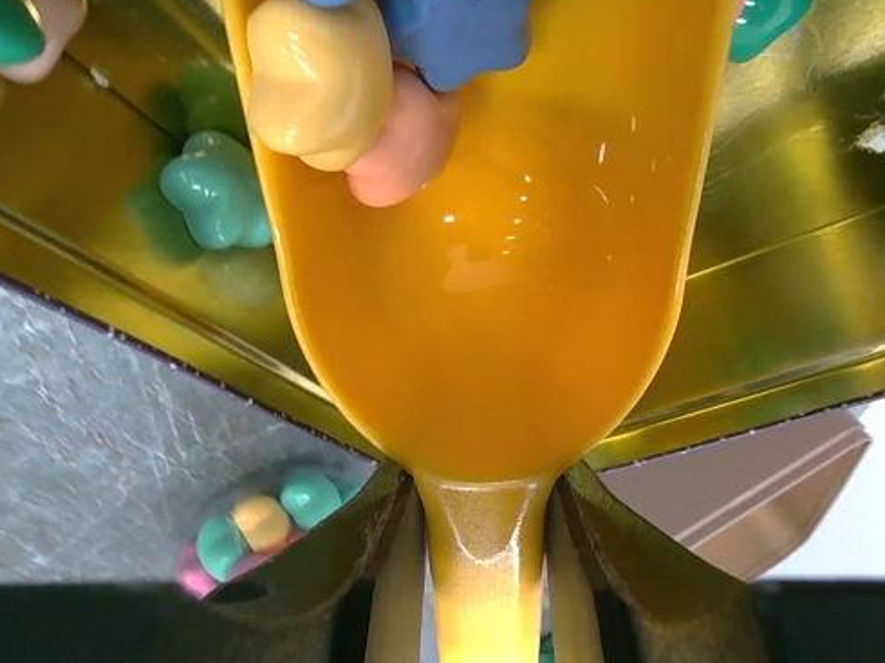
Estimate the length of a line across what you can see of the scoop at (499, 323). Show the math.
Physical size: about 5.8 cm
Edges: (285, 284), (663, 353)
Apparent size = sqrt((663 - 285)^2 + (353 - 284)^2) = 384 px
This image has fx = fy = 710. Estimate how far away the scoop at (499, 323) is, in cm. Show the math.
Distance = focal length * physical size / apparent size = 710 * 5.8 / 384 = 10.7 cm
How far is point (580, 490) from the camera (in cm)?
11.4
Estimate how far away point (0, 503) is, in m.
0.187
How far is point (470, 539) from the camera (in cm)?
11.9
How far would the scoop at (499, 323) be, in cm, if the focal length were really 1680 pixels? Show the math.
Distance = focal length * physical size / apparent size = 1680 * 5.8 / 384 = 25.4 cm
